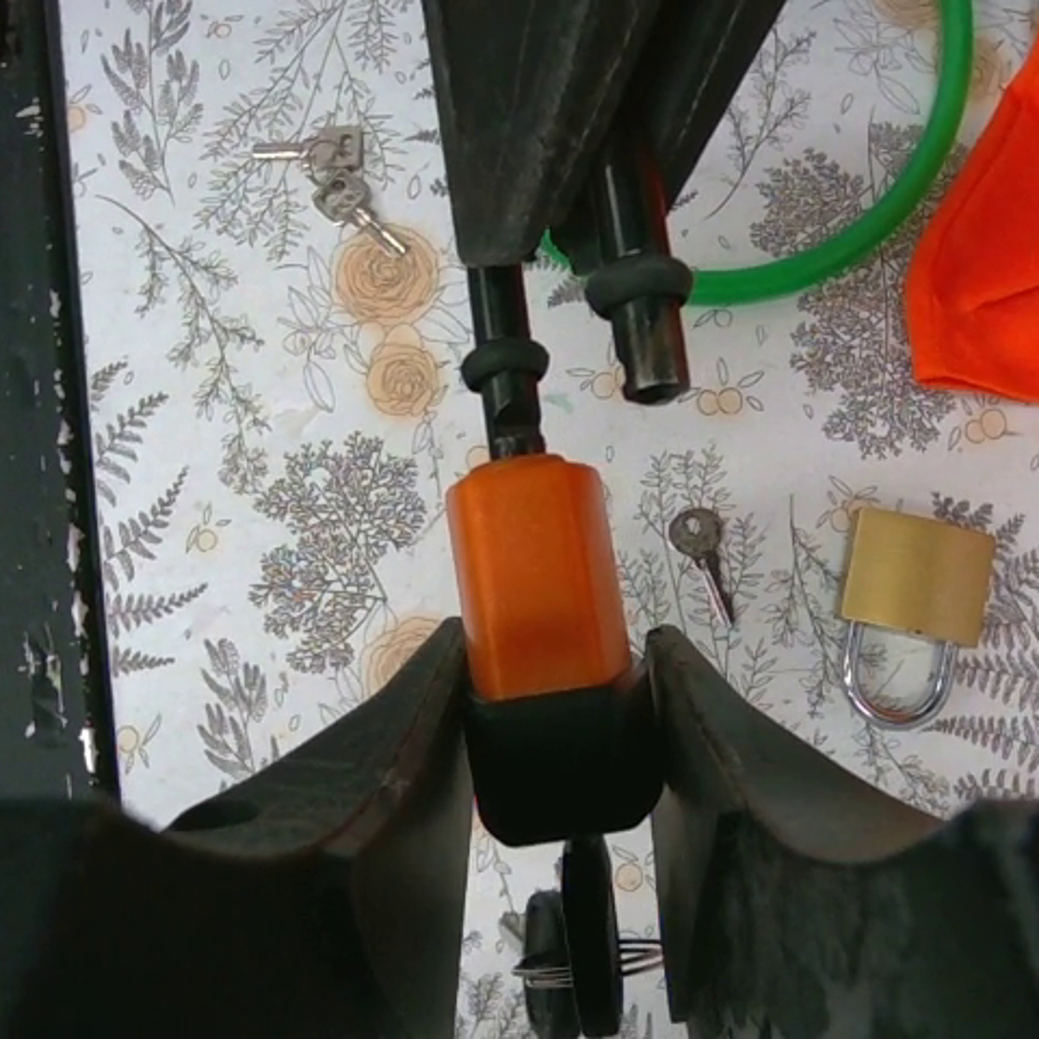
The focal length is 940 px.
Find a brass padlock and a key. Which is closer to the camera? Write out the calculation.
Brass padlock: at (921, 561), depth ≈ 31.2 cm
Key: at (340, 195), depth ≈ 35.0 cm
Compare the depths: 31.2 < 35.0
Answer: brass padlock
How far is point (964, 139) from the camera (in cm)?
35.4
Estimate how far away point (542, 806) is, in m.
0.12
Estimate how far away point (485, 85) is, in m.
0.09
